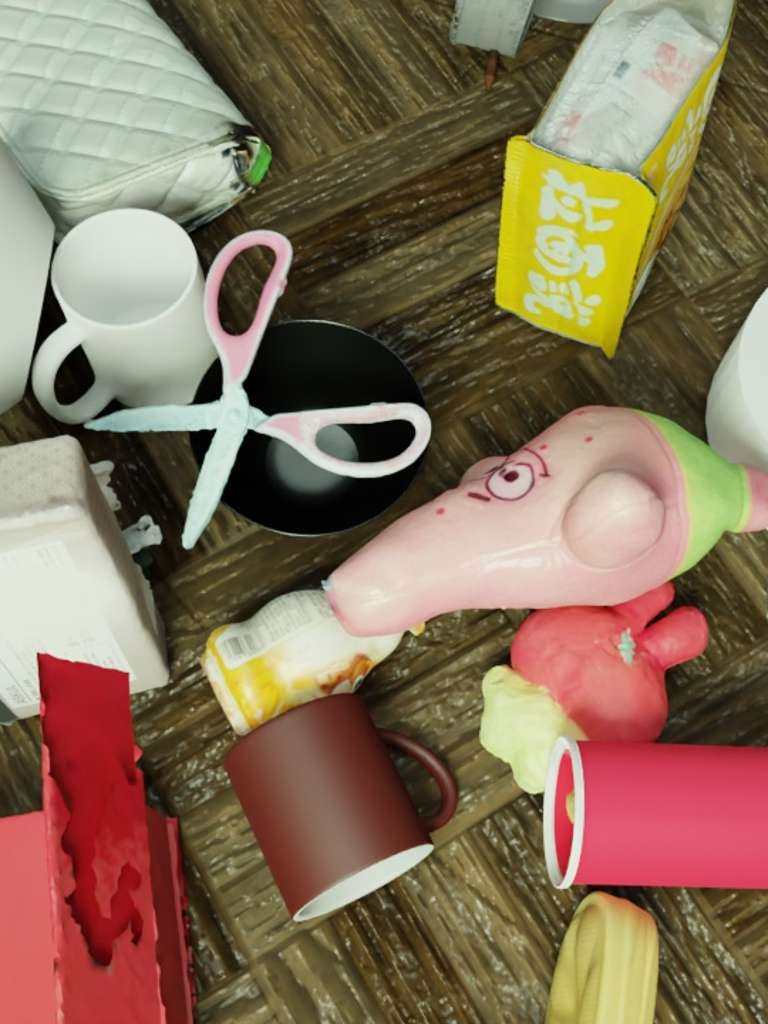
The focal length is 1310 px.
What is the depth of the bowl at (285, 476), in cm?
70.7
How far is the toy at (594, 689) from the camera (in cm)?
67.3
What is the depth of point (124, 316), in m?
0.669
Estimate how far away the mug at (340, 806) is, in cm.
63.5
